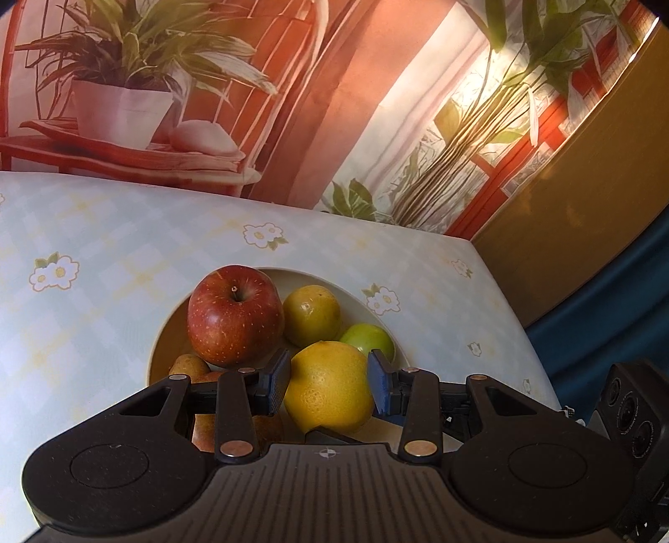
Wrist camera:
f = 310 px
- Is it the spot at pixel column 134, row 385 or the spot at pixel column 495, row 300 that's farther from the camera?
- Measured from the camera, the farther of the spot at pixel column 134, row 385 and the spot at pixel column 495, row 300 is the spot at pixel column 495, row 300.
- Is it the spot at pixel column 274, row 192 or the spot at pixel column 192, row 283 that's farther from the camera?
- Measured from the camera, the farther of the spot at pixel column 274, row 192 and the spot at pixel column 192, row 283 is the spot at pixel column 274, row 192.
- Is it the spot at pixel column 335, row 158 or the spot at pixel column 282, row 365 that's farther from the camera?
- Measured from the camera, the farther of the spot at pixel column 335, row 158 and the spot at pixel column 282, row 365 is the spot at pixel column 335, row 158.
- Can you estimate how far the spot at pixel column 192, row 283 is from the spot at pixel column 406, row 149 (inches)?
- Taking depth into account, the spot at pixel column 406, row 149 and the spot at pixel column 192, row 283 are 14.8 in apart.
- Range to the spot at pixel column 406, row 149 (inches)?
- From the viewpoint of this photo, the spot at pixel column 406, row 149 is 17.7 in away.
